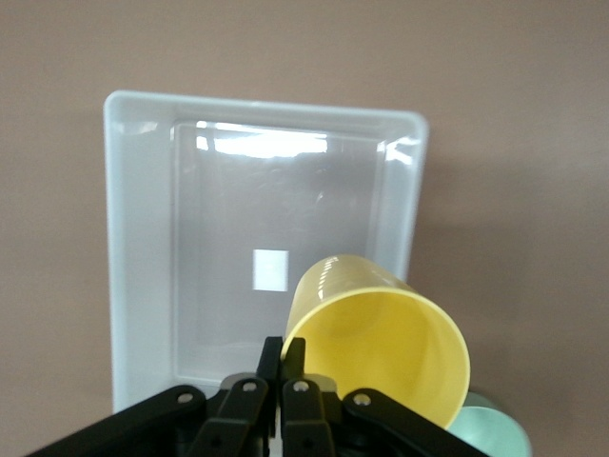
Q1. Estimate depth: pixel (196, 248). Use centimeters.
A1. About 40.1 centimeters from the camera.

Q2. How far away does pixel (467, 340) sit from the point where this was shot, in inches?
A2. I'd estimate 15.9 inches.

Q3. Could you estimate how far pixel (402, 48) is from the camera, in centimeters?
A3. I'd estimate 35.1 centimeters.

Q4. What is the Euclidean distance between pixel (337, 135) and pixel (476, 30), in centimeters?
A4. Estimated: 16.1 centimeters.

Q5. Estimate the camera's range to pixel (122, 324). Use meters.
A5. Looks like 0.325 meters.

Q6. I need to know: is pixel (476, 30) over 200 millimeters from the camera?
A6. yes

